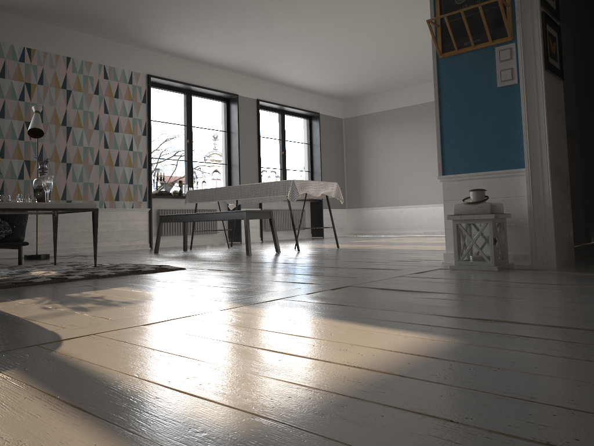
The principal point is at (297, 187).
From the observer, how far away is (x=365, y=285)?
95.7 inches

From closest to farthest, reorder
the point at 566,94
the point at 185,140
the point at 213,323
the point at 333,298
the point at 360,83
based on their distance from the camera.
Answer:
the point at 213,323, the point at 333,298, the point at 566,94, the point at 185,140, the point at 360,83

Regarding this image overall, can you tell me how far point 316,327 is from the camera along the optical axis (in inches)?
58.3

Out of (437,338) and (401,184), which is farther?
(401,184)

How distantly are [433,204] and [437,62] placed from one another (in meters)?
6.79

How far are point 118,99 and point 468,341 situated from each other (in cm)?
701

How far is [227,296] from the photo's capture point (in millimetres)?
2205

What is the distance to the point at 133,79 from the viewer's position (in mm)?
7598

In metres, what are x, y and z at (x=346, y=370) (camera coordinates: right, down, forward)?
(0.10, 0.37, 1.05)

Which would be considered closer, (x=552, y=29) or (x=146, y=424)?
(x=146, y=424)

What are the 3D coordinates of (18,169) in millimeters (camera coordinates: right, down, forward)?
(-3419, -228, 6309)

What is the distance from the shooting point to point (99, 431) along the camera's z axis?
769 millimetres

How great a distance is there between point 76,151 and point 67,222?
3.12 feet

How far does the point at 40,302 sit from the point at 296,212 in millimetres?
8273

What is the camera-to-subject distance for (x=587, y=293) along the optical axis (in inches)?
77.8

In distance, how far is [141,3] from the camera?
6161mm

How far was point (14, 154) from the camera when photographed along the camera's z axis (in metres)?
6.28

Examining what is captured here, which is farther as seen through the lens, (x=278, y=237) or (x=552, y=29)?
(x=278, y=237)

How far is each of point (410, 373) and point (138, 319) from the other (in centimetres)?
101

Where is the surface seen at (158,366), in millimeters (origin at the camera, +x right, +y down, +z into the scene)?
(-303, 390, 1121)

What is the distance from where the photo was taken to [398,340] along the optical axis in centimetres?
130

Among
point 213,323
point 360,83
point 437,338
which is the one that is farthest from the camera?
point 360,83

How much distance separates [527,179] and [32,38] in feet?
20.2
